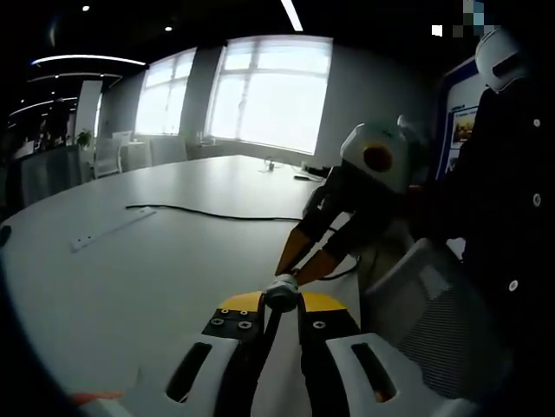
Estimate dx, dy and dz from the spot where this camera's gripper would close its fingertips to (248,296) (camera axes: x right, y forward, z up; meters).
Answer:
(-0.023, -0.016, 0.007)

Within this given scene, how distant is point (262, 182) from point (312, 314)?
3.193ft

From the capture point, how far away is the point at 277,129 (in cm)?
237.0

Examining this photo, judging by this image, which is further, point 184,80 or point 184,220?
point 184,80

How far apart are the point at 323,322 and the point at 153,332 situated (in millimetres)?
238

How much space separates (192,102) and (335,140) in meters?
2.497

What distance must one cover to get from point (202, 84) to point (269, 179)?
270.1 centimetres

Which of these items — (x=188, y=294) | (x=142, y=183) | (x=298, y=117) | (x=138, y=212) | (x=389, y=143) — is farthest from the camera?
(x=298, y=117)

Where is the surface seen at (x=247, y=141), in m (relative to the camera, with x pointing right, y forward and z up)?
(-0.485, 2.533, 1.009)

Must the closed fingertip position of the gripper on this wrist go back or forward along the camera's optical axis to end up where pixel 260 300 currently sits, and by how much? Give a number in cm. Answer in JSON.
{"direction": "back", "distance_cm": 1.9}

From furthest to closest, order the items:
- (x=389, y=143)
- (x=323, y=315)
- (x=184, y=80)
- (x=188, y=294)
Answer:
(x=184, y=80), (x=188, y=294), (x=389, y=143), (x=323, y=315)

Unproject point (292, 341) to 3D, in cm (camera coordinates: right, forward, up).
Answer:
(1.7, 20.9, -18.4)

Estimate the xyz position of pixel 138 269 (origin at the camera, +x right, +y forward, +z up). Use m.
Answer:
(-0.263, 0.251, -0.110)

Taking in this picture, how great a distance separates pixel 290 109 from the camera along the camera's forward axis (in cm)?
223.1

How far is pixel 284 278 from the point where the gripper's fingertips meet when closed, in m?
0.014

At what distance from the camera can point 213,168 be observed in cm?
114.8

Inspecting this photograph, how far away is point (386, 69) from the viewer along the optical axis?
5.118 ft

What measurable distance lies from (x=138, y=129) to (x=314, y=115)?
417.7cm

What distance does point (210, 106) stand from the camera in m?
2.522

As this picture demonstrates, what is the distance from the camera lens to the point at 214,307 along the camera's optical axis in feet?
0.781

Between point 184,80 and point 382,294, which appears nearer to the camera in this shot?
point 382,294

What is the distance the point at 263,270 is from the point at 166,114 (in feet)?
12.987

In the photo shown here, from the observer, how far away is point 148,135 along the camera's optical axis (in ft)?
10.073

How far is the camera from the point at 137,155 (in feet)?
7.944

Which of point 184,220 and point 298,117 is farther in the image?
point 298,117

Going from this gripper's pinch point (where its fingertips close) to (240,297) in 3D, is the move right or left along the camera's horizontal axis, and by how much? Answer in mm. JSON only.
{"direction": "left", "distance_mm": 27}

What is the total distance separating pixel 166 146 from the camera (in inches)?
59.10
